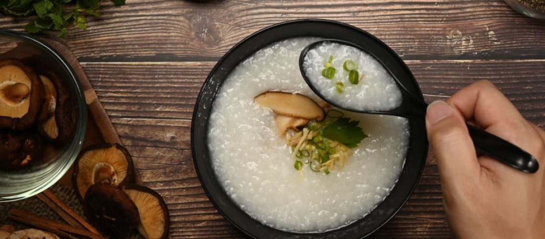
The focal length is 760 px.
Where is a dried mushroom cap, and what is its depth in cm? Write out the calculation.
Pixel: (56, 112)
Opposite edges: (51, 72), (59, 145)
Size in pixels = √((59 - 51)² + (145 - 72)²) = 73 px
Real size ≈ 5.2 cm
Distance from the camera = focal length × real size / size in pixels = 760 × 5.2 / 73 = 54.1 cm
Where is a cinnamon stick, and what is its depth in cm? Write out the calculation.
Pixel: (67, 212)
Opposite edges: (41, 192), (100, 234)
Size in pixels = √((100 - 41)² + (234 - 192)²) = 72 px
Real size ≈ 5.3 cm
Distance from the camera = focal length × real size / size in pixels = 760 × 5.3 / 72 = 55.9 cm
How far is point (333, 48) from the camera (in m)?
0.51
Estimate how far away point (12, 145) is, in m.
0.54
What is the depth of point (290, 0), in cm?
57.8
